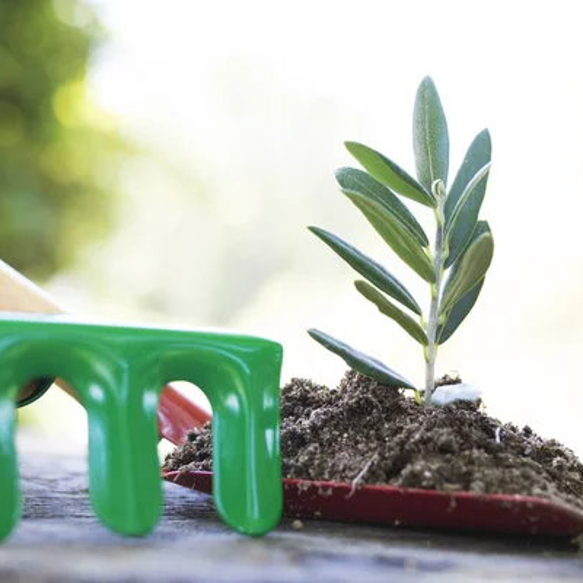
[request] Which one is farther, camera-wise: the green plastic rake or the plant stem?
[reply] My answer is the plant stem.
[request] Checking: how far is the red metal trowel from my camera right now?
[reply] Around 29.6 cm.
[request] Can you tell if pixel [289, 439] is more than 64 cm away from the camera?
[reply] no
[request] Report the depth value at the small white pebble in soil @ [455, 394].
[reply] Roughly 30.6 cm from the viewpoint.
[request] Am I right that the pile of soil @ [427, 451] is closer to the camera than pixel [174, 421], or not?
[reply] yes
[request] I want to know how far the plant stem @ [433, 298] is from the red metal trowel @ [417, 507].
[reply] Approximately 5.6 cm.
